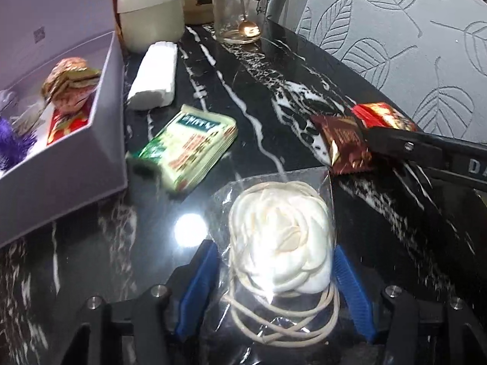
- in the photo, does the green packet have to go down or up to get to the white fabric rose?
- down
- Does the white fabric rose span less than 2.1 centimeters in width? Yes or no?
- no
- Moving the green packet horizontally to reach the white fabric rose: right or left?
- right
